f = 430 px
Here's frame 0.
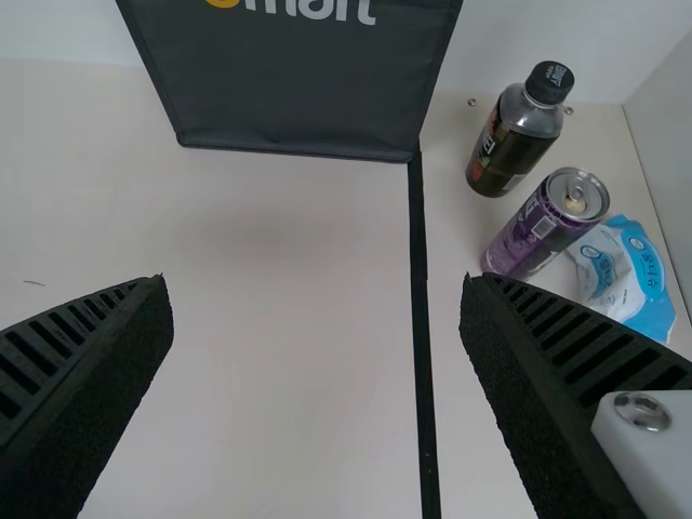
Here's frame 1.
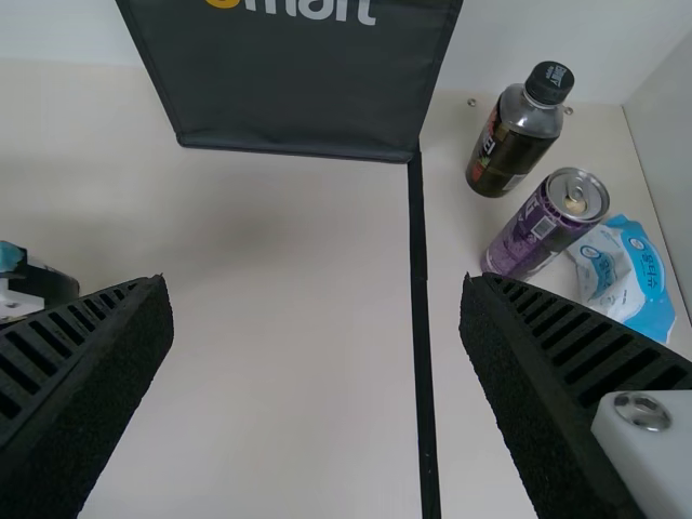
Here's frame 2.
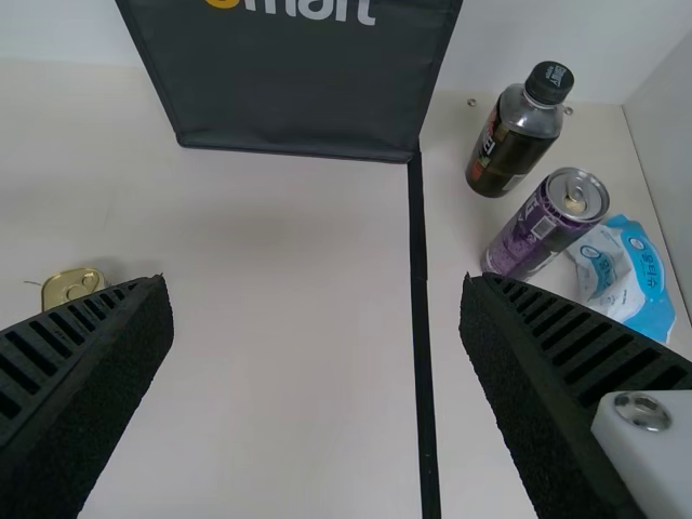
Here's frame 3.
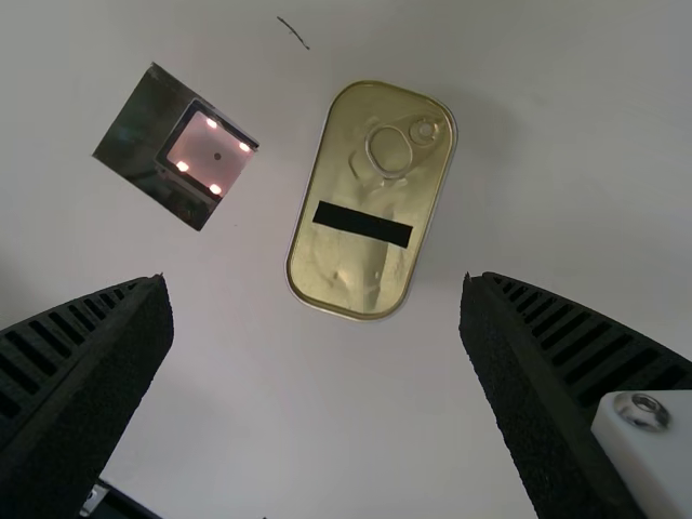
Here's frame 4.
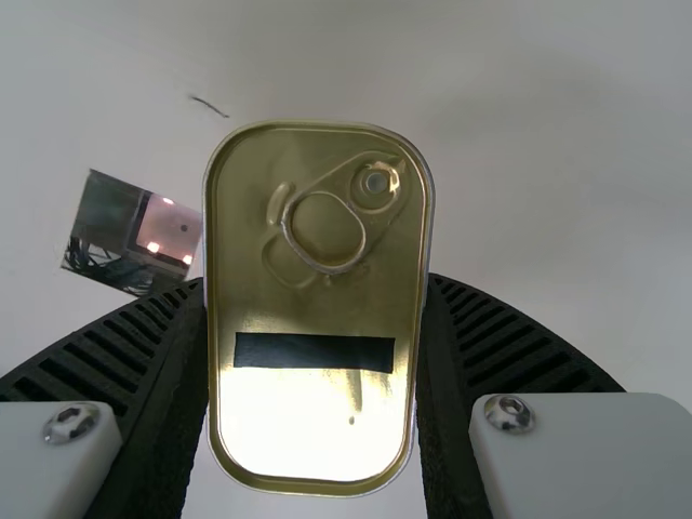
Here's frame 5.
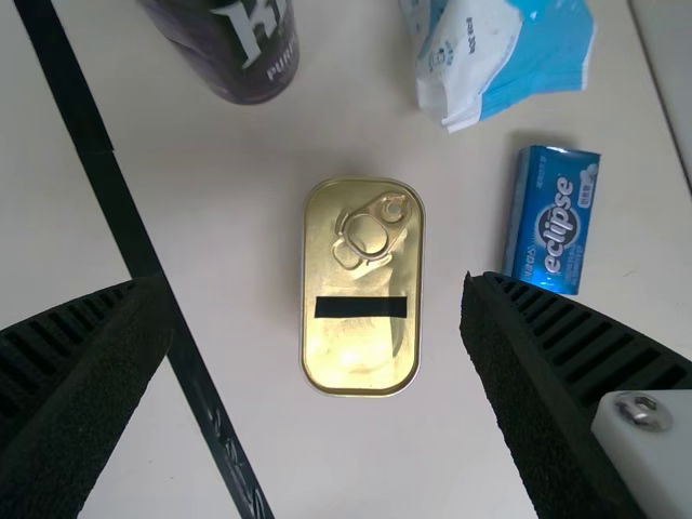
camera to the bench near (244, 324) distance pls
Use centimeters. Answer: 24 cm.
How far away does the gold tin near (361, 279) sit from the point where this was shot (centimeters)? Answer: 18 cm.
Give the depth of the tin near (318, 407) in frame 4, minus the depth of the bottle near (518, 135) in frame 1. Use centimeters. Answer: -32 cm.
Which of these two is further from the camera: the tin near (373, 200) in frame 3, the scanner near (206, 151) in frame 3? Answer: The scanner.
